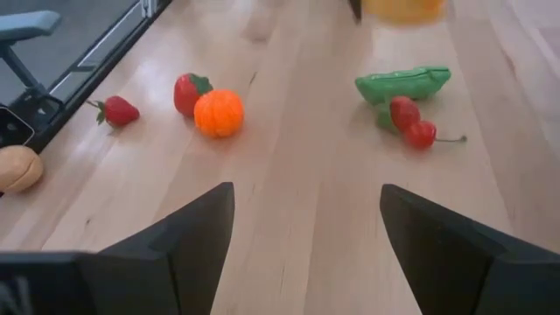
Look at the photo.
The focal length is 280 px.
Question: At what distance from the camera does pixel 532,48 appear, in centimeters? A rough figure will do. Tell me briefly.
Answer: Seen from the camera, pixel 532,48 lies at a depth of 32 centimeters.

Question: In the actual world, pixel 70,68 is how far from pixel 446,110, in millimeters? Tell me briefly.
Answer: The distance from pixel 70,68 to pixel 446,110 is 2793 millimeters.

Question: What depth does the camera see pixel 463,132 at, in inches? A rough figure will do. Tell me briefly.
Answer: The distance between the lens and pixel 463,132 is 10 inches.

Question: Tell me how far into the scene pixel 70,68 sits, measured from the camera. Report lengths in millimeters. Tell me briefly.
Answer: The distance from the camera to pixel 70,68 is 2267 millimeters.

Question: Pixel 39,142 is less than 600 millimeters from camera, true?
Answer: yes

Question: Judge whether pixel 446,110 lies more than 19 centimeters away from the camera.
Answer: yes

